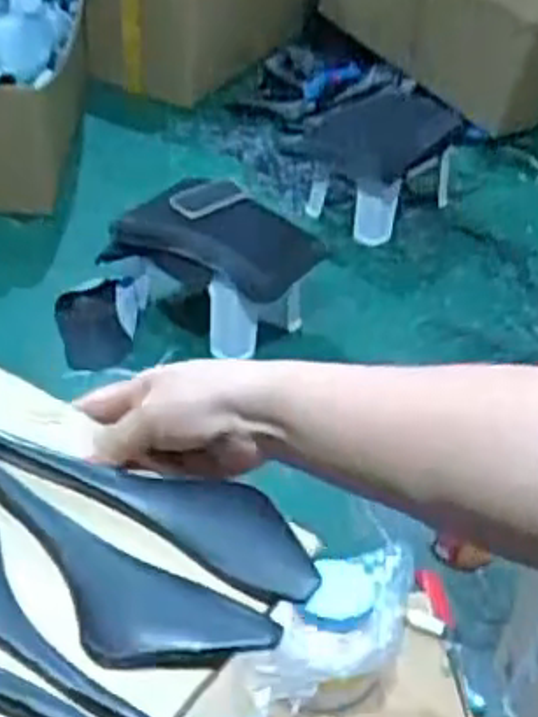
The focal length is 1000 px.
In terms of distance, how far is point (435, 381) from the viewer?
1.554 ft

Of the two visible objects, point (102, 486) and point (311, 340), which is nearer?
point (102, 486)

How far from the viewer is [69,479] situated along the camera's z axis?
1.783 ft

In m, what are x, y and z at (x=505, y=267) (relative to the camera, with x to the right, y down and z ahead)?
(0.568, -0.216, 2.474)

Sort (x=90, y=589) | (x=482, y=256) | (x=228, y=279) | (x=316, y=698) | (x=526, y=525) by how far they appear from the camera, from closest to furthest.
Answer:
(x=526, y=525) < (x=90, y=589) < (x=316, y=698) < (x=228, y=279) < (x=482, y=256)

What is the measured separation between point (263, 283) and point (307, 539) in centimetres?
103.3

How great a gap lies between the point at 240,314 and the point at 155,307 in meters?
0.217

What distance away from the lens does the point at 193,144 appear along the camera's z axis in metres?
2.826

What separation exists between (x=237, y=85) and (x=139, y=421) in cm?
245.8

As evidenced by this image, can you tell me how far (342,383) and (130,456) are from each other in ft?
0.423

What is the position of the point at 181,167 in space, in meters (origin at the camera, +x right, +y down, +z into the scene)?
(-0.255, -0.548, 2.930)

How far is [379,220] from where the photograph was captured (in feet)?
8.220

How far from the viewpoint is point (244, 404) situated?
0.521 m

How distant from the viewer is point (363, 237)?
8.171 ft

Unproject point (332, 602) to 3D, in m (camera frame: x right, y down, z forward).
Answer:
(0.077, 0.296, 1.194)

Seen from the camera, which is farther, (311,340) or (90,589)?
(311,340)

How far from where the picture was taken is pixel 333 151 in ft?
8.885

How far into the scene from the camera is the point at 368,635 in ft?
3.628

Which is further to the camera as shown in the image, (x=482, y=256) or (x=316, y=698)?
(x=482, y=256)

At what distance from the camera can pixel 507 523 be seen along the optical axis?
43.9cm

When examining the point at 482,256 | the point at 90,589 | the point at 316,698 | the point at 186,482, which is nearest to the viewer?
the point at 90,589

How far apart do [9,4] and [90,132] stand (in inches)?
16.73

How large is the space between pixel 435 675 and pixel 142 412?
0.825m
